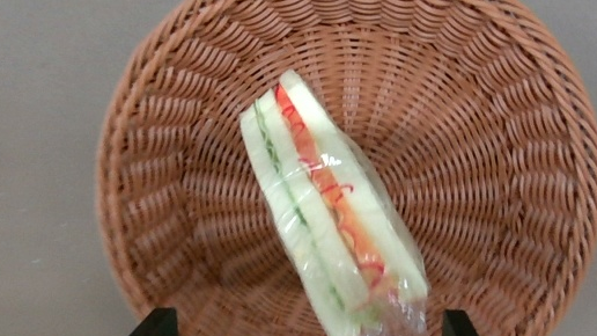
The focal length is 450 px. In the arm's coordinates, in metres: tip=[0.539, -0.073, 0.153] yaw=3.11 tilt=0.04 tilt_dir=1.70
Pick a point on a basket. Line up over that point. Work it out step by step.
Basket: at (494, 97)
Spot straight below the gripper: (318, 270)
Gap right in the picture: about 0.108 m
Gap up in the picture: about 0.072 m
Picture right, in the arm's axes = (cos(yaw), sin(yaw)) = (cos(3.11), sin(3.11)) = (-1.000, 0.032)
Picture up, in the arm's axes = (-sin(yaw), cos(yaw)) = (-0.032, -1.000)
Move = gap right * picture right + gap up * picture up = 0.108 * (-1.000, 0.032) + 0.072 * (-0.032, -1.000) = (-0.110, -0.069) m
Goal = tip + move = (0.539, -0.073) + (-0.110, -0.069) = (0.429, -0.142) m
Length of the move = sqrt((-0.110)^2 + (-0.069)^2) = 0.130 m
Already lined up (within 0.02 m)? 0.130 >= 0.02, so no
